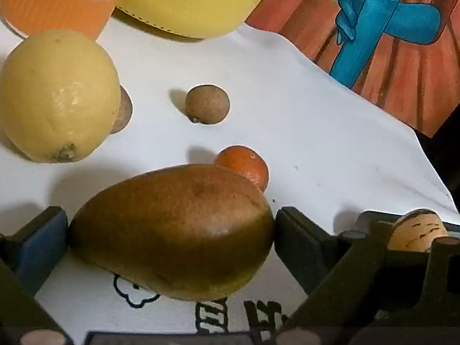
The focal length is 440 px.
Tell me the distance from the viewpoint to the brown-yellow mango at (x=188, y=233). (Unit: cm) Leave out the unit. Answer: 13.3
open gripper how much for the brown-yellow mango at (x=188, y=233) in cm? Leave out the unit. Answer: 6.1
How far does the camera sit from the lemon at (x=57, y=85) in cm? Leave out the unit. Answer: 16.7
